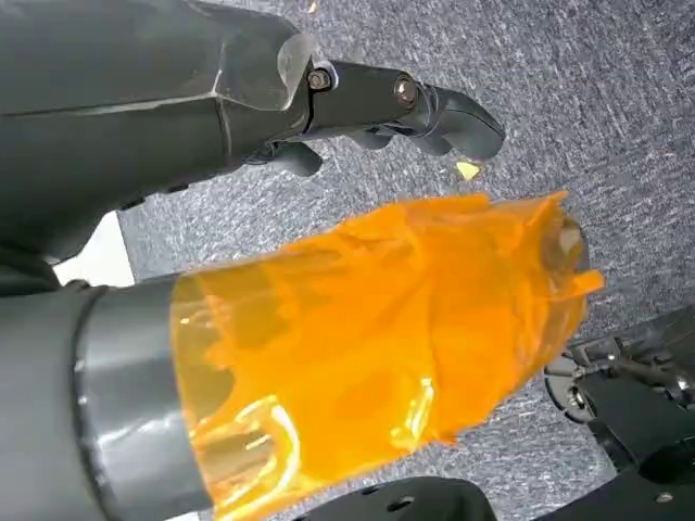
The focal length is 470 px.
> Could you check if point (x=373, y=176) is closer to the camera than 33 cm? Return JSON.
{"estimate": false}
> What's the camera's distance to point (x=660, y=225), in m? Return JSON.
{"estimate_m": 0.474}
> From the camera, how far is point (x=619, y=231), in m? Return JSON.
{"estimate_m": 0.502}
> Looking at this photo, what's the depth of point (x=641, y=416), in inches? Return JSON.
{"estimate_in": 10.7}
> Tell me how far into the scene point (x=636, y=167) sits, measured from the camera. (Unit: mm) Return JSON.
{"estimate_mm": 487}
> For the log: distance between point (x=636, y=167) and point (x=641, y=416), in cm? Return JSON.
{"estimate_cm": 32.2}
